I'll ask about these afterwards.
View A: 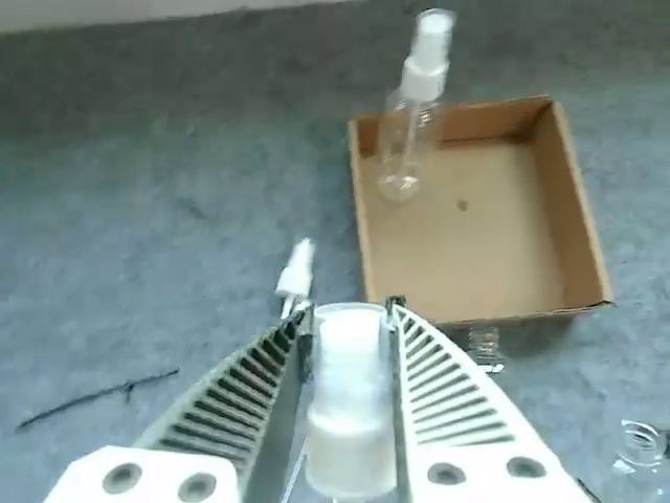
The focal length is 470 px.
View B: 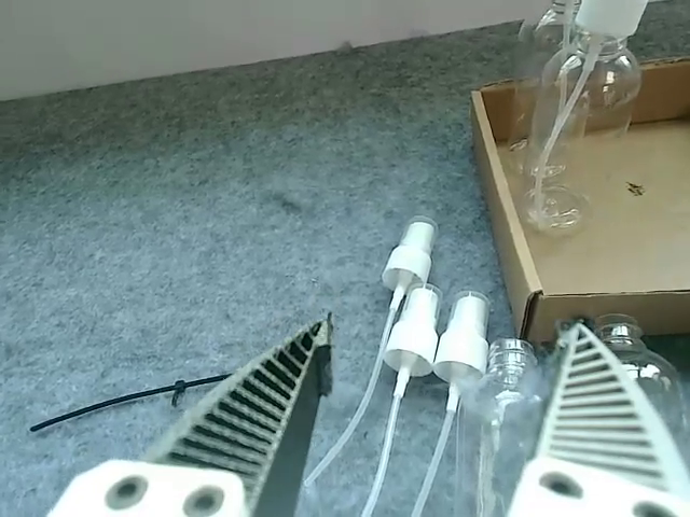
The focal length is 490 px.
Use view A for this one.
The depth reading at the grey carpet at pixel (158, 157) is thirty-eight centimetres.
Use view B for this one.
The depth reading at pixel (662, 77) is twenty-eight centimetres.
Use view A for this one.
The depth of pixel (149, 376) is thirty-three centimetres.
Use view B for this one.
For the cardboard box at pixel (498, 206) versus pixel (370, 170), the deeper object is pixel (370, 170).
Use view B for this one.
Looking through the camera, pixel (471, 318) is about twenty-two centimetres away.
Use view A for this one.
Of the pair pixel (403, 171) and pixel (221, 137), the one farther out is pixel (221, 137).
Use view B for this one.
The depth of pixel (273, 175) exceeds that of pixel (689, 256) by nine centimetres.
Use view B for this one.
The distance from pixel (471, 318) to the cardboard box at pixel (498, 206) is six centimetres.
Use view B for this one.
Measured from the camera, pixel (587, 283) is twenty-four centimetres away.
